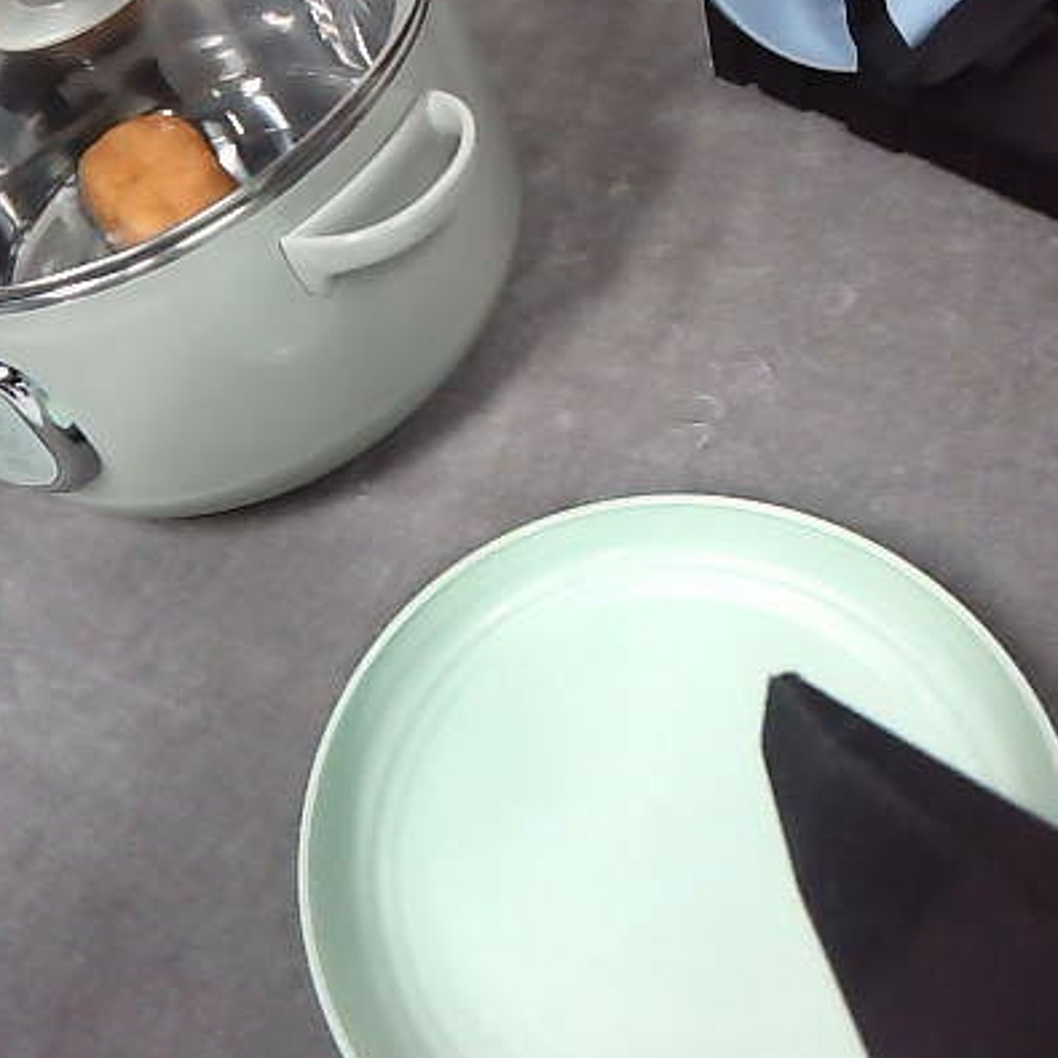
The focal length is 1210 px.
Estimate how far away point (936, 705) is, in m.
0.32
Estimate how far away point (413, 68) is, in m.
0.38
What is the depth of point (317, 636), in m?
0.42
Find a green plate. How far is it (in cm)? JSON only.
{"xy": [687, 794], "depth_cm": 33.6}
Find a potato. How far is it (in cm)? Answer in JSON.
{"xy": [156, 172], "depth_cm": 44.2}
